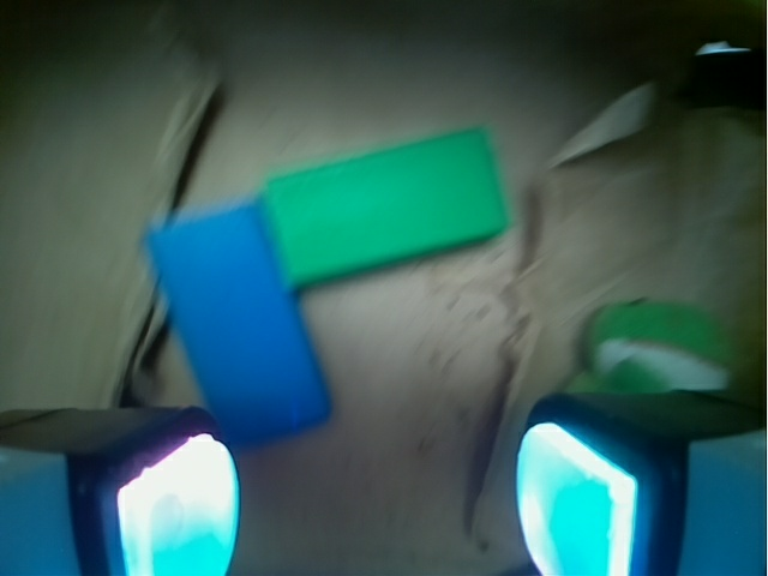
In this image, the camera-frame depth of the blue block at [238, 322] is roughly 9.5 centimeters.
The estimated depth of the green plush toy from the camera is 8.7 centimeters.
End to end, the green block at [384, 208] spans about 6.0 centimeters.
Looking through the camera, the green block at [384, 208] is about 9.8 centimeters away.
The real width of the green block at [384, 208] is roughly 2.8 centimeters.
